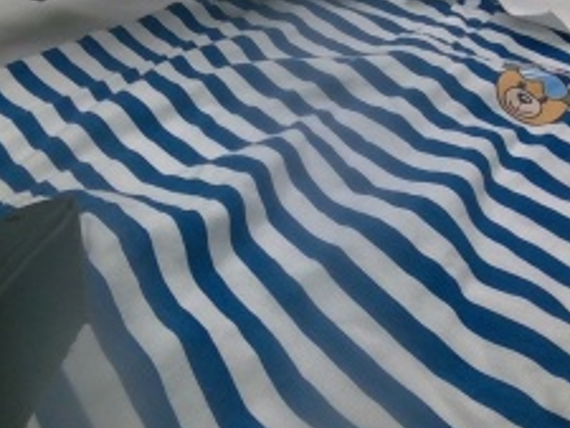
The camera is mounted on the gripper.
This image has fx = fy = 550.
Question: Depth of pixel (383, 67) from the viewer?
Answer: 10.0 inches.

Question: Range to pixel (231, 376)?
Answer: 5.7 inches.

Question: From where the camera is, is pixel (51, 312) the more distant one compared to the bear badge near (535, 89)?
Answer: No.

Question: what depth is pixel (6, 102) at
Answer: 9.9 inches.

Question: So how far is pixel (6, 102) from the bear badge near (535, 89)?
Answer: 9.5 inches.

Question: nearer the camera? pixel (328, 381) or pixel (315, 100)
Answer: Pixel (328, 381).

